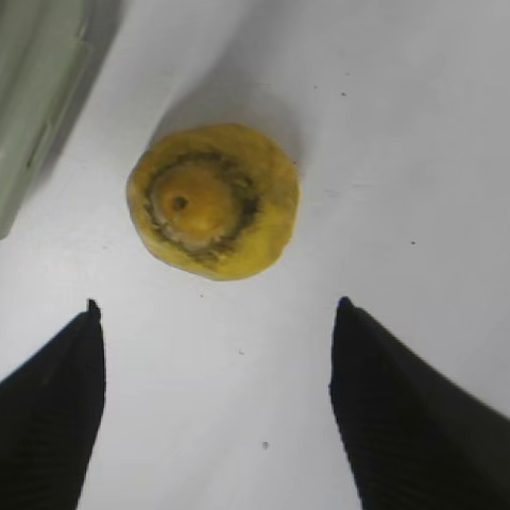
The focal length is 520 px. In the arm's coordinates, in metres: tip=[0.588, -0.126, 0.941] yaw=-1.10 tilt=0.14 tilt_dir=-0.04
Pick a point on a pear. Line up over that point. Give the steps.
Pear: at (214, 201)
Spot straight below the gripper: (201, 246)
Gap right in the image ≈ 0.004 m
Gap up in the image ≈ 0.017 m
Image right, in the arm's axes = (cos(yaw), sin(yaw)) = (cos(-1.10), sin(-1.10)) = (0.454, -0.891)
Image up, in the arm's axes = (-sin(yaw), cos(yaw)) = (0.891, 0.454)
Move = gap right × image right + gap up × image up = 0.004 × (0.454, -0.891) + 0.017 × (0.891, 0.454) = (0.017, 0.004) m
Goal = tip + move = (0.588, -0.126) + (0.017, 0.004) = (0.605, -0.122) m
Distance to move = √(0.017² + 0.004²) = 0.017 m
Lined up before the move (within 0.02 m)? 0.017 < 0.02, so yes
